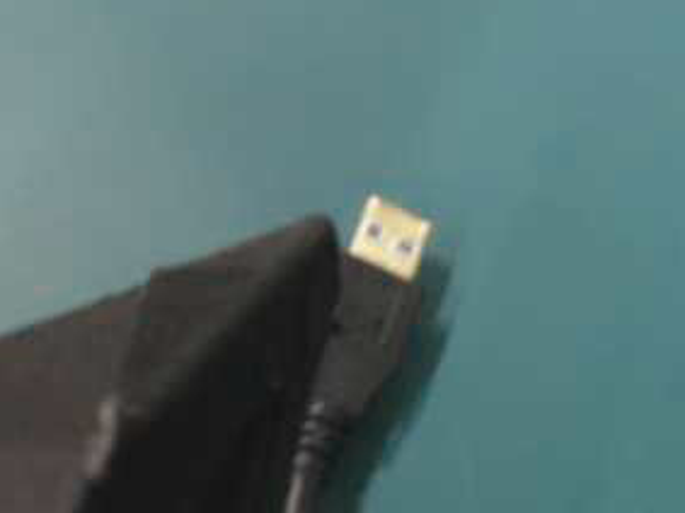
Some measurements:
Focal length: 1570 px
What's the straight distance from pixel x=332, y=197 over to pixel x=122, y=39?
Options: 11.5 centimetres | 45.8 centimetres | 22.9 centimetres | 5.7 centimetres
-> 5.7 centimetres
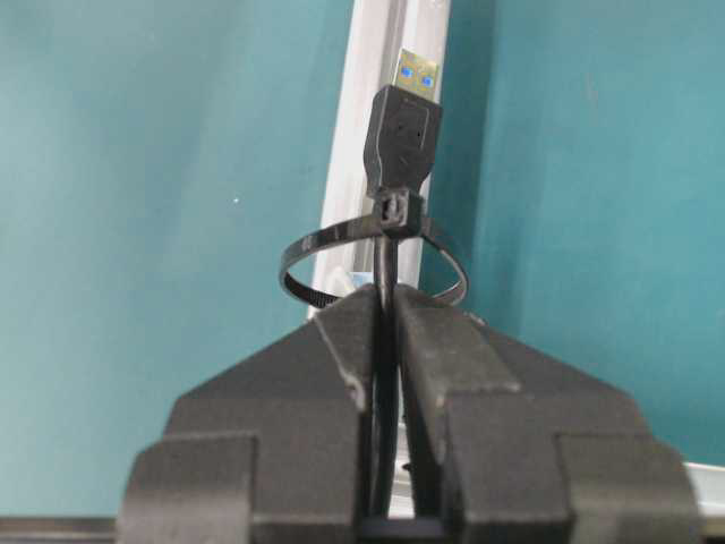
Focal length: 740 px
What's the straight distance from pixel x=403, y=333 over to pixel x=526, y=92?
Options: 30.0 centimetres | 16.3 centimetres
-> 16.3 centimetres
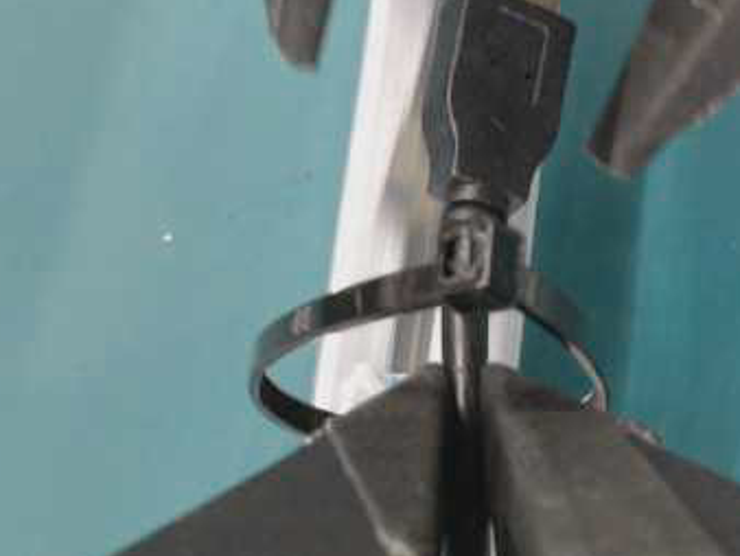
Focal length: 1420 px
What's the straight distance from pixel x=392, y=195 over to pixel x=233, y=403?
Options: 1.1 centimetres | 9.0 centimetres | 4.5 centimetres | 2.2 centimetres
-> 4.5 centimetres
